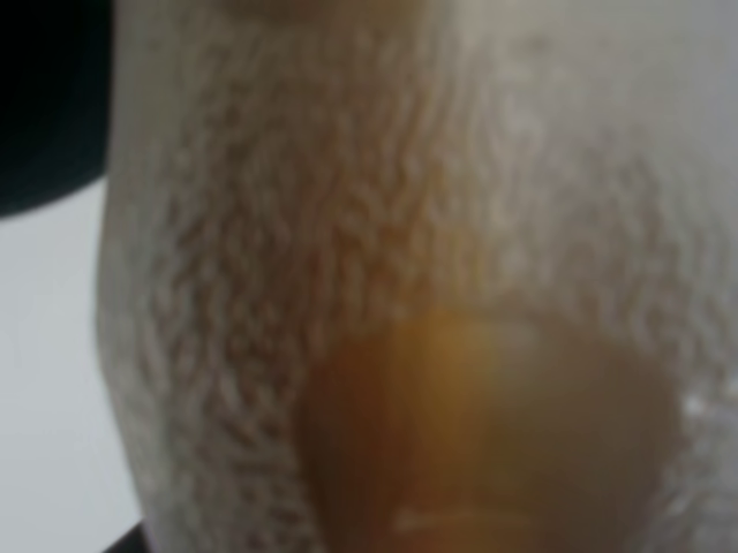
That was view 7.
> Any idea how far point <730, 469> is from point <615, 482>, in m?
0.017 m
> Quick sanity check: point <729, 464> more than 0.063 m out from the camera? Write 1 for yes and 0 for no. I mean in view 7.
1
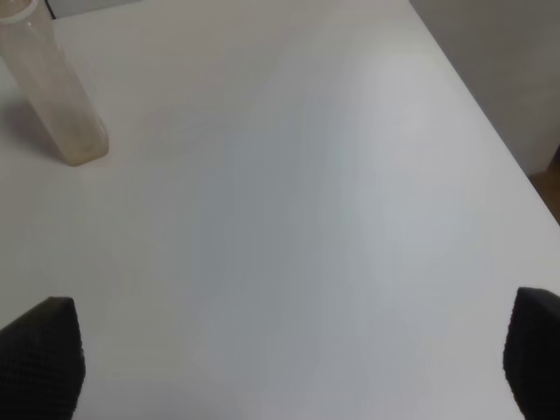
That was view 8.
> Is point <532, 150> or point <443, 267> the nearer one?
Point <443, 267>
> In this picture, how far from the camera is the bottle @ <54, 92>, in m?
0.430 m
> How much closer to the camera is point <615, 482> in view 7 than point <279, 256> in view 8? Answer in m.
0.297 m
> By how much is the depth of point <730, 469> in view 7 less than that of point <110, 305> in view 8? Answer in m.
0.294 m
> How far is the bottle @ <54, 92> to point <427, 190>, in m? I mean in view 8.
0.312 m
